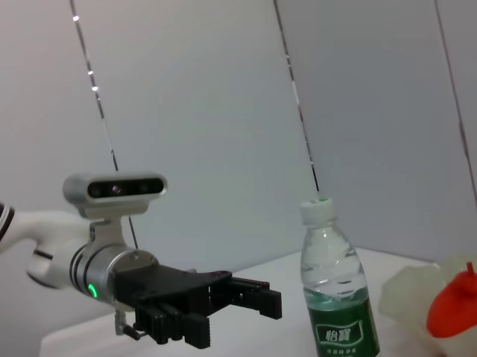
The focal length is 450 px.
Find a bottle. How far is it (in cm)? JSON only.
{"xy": [333, 279], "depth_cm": 41.2}
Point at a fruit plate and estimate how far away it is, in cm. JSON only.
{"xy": [408, 295], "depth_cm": 51.3}
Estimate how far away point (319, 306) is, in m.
0.42
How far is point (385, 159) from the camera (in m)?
0.77
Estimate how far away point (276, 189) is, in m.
0.96
